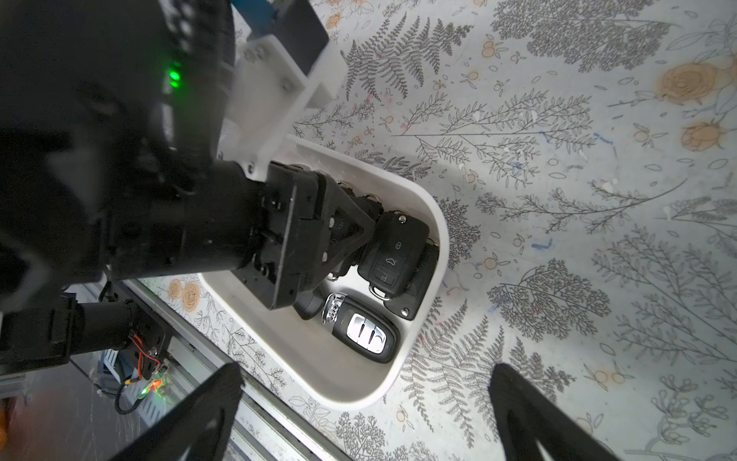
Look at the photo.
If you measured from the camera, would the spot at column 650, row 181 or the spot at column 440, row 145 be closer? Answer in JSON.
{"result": "spot at column 650, row 181"}
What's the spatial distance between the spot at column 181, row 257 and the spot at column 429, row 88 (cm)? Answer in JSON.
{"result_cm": 25.9}
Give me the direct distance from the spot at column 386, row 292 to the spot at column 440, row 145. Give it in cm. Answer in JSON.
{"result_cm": 14.2}
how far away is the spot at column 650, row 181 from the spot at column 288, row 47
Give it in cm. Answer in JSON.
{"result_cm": 25.0}
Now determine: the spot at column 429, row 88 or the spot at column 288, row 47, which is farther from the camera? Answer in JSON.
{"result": "spot at column 429, row 88"}
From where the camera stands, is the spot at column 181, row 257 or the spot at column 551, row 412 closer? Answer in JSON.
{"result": "spot at column 551, row 412"}
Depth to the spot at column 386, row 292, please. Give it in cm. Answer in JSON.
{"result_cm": 21.2}
